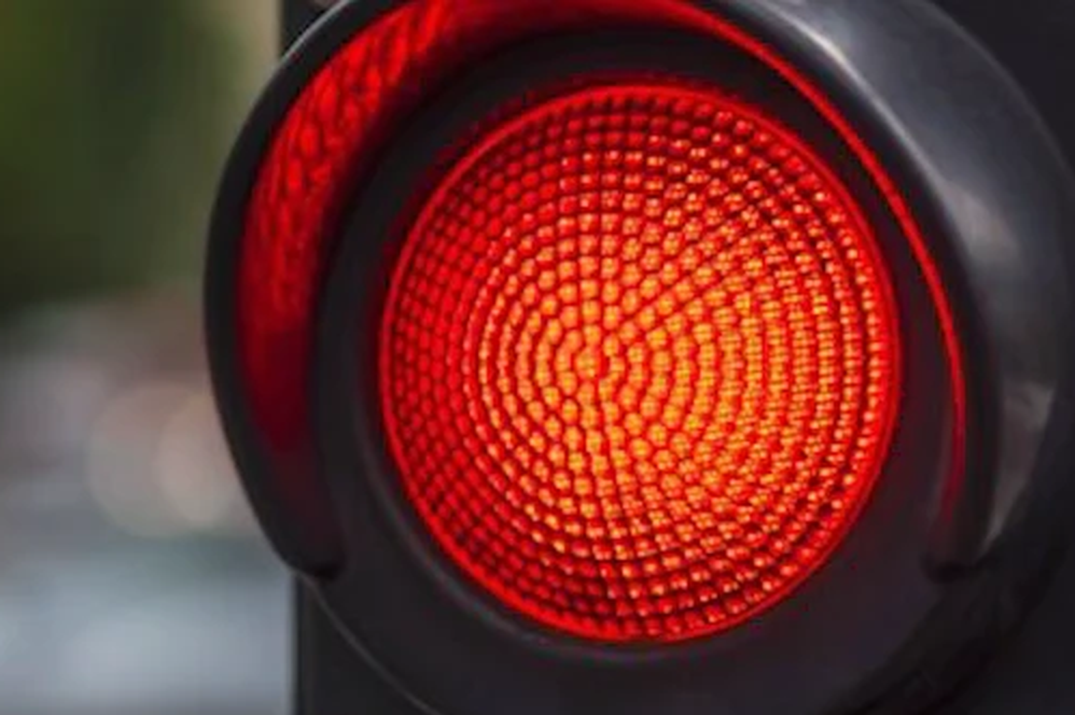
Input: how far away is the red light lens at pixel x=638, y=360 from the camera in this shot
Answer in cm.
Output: Somewhere near 123.5 centimeters.
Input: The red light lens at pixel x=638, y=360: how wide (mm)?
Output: Approximately 130 millimeters.
